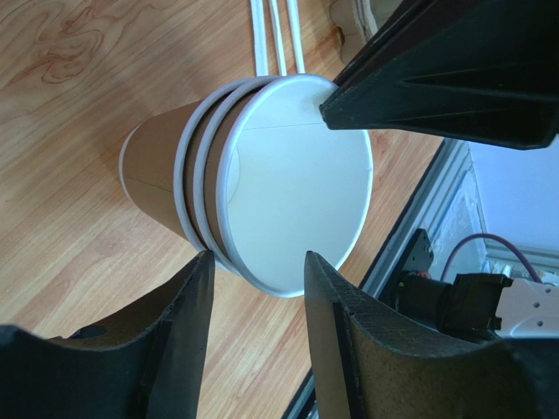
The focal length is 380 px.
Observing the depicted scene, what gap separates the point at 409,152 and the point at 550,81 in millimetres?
419

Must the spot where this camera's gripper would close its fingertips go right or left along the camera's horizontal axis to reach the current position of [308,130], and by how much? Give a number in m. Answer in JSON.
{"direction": "right", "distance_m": 0.021}

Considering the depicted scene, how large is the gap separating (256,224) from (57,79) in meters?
0.142

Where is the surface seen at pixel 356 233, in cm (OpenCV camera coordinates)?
(3.5, 1.1, 17.5)

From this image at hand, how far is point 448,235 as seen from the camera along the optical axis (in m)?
0.644

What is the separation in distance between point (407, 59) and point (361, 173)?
0.061 meters

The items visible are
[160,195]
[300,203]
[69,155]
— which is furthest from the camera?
[69,155]

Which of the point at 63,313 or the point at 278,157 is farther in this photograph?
the point at 63,313

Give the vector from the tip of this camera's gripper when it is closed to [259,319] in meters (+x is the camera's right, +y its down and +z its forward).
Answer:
(-0.011, 0.080, 0.195)

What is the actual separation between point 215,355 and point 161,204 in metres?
0.189

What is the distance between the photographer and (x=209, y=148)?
135 mm

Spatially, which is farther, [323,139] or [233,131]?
[323,139]

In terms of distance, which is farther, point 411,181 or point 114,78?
point 411,181

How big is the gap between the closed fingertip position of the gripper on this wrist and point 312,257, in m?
0.025

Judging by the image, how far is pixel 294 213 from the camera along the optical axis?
184 millimetres

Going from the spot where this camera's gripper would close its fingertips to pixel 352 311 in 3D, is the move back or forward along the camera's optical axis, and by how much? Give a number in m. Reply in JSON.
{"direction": "back", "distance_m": 0.061}

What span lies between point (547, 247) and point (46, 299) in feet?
2.744

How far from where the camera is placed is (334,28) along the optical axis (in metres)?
0.380

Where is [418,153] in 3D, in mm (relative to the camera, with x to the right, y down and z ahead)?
(196, -78, 544)

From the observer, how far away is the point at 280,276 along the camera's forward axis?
15.3 cm

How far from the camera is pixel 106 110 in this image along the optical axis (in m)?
0.228

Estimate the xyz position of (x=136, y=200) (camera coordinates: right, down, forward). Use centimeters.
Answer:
(-8.2, -0.5, 21.2)

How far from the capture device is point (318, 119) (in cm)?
16.7

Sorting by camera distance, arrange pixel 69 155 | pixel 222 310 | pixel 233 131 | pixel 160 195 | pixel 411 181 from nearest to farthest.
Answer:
pixel 233 131, pixel 160 195, pixel 69 155, pixel 222 310, pixel 411 181

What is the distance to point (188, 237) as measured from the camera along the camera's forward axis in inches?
6.09

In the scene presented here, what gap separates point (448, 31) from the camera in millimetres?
109

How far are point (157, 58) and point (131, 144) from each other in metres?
0.074
